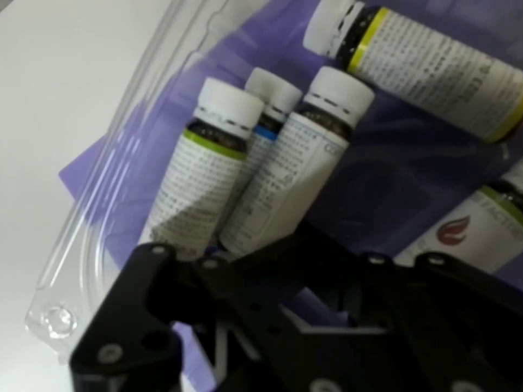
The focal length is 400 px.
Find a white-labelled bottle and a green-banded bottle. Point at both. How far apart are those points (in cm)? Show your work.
White-labelled bottle: pixel (291, 179), depth ≈ 13.5 cm
Green-banded bottle: pixel (198, 179), depth ≈ 13.0 cm
Offset in the image plane ≈ 3.1 cm
Depth offset = 13.5 − 13.0 = 0.5 cm
Total distance = √(offset in the image plane² + depth offset²) = √(3.1² + 0.5²) = 3.1 cm
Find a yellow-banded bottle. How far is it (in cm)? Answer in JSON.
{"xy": [446, 76], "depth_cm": 12.4}
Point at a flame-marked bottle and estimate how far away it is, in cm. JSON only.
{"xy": [476, 234], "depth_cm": 12.7}
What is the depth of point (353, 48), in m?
0.130
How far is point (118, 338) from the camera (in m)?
0.090
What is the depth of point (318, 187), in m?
0.140
